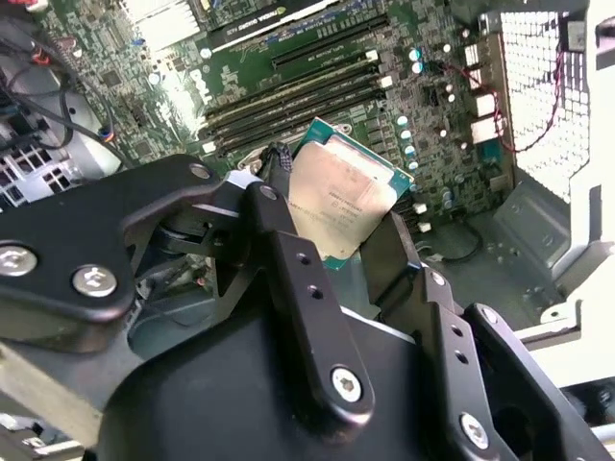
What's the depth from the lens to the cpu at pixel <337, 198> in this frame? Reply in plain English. In this image, the depth of the cpu at pixel <337, 198> is roughly 14.7 cm.
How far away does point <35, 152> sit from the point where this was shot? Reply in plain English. Point <35, 152> is at a depth of 32.1 cm.
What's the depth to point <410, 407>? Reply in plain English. The picture puts point <410, 407> at a depth of 7.7 cm.
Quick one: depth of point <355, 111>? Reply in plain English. Point <355, 111> lies at roughly 31.1 cm from the camera.
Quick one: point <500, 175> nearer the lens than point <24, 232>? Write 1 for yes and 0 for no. 0
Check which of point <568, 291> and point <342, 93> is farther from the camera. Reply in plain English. Depth comparison of point <568, 291> and point <342, 93>: the farther is point <342, 93>.
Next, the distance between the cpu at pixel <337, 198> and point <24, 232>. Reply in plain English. Straight-line distance, the cpu at pixel <337, 198> to point <24, 232>: 10.2 cm.
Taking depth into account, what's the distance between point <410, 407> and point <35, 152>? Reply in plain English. Point <410, 407> and point <35, 152> are 36.5 cm apart.
